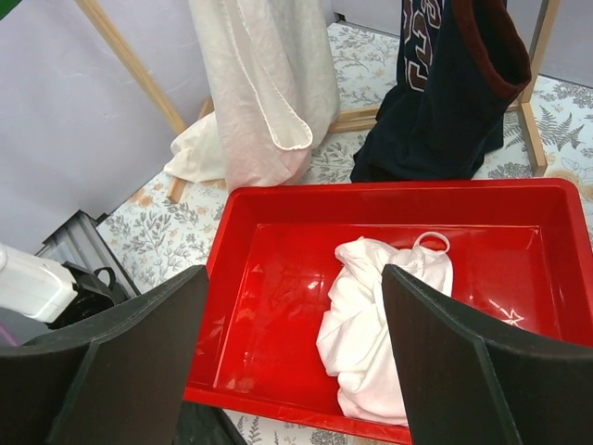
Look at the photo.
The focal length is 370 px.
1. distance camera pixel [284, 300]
50.8 centimetres
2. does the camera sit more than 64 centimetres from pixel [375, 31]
yes
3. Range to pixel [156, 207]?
69.6 centimetres
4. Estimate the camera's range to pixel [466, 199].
44.9 centimetres
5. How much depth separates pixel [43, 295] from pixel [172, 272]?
18.7 centimetres
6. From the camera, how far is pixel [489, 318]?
9.0 centimetres
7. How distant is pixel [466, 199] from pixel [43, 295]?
51.5 centimetres
